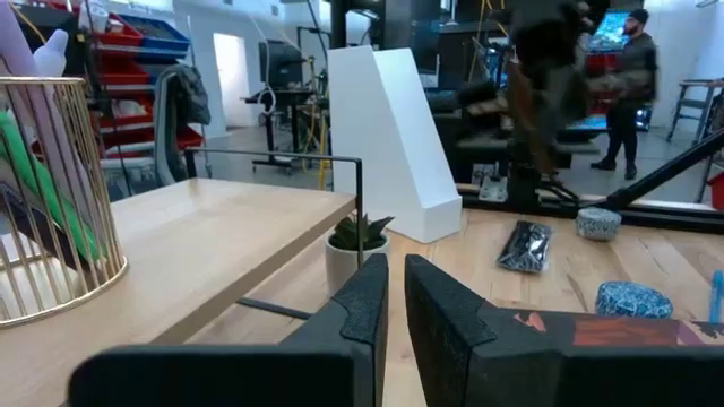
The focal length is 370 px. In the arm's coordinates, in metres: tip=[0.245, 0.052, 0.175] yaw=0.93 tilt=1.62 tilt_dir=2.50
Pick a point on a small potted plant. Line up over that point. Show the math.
Small potted plant: pixel (343, 267)
Spot straight below the gripper: (397, 395)
Gap right in the picture ≈ -0.038 m
Gap up in the picture ≈ 0.266 m
Picture right, in the arm's axes = (cos(yaw), sin(yaw)) = (cos(0.93), sin(0.93)) = (0.598, 0.802)
Picture up, in the arm's axes = (-sin(yaw), cos(yaw)) = (-0.802, 0.598)
Move = gap right × picture right + gap up × picture up = -0.038 × (0.598, 0.802) + 0.266 × (-0.802, 0.598) = (-0.236, 0.129) m
Target = tip + move = (0.245, 0.052) + (-0.236, 0.129) = (0.009, 0.181) m
Length of the move = √((-0.236)² + 0.129²) = 0.269 m
Lined up to begin with (within 0.02 m)? 0.269 ≥ 0.02, so no
